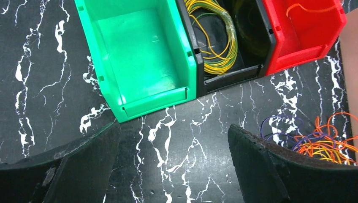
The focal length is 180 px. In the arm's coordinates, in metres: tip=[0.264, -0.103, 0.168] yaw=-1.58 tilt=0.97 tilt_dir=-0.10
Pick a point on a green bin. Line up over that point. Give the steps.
Green bin: pixel (139, 55)
Where the gripper would land: (161, 122)
Error right in the image ~ -0.037 m
Error up in the image ~ 0.109 m
Image right, in the arm's axes = (cos(yaw), sin(yaw)) = (cos(-1.58), sin(-1.58)) = (-0.009, -1.000)
Image up, in the arm's axes = (-sin(yaw), cos(yaw)) = (1.000, -0.009)
Move = error right * image right + error up * image up = -0.037 * (-0.009, -1.000) + 0.109 * (1.000, -0.009) = (0.109, 0.036) m
New position = tip + move = (0.264, -0.103) + (0.109, 0.036) = (0.373, -0.067) m
Length of the move = sqrt(0.109**2 + 0.036**2) = 0.115 m
Lined up already (within 0.02 m)? 0.115 >= 0.02, so no
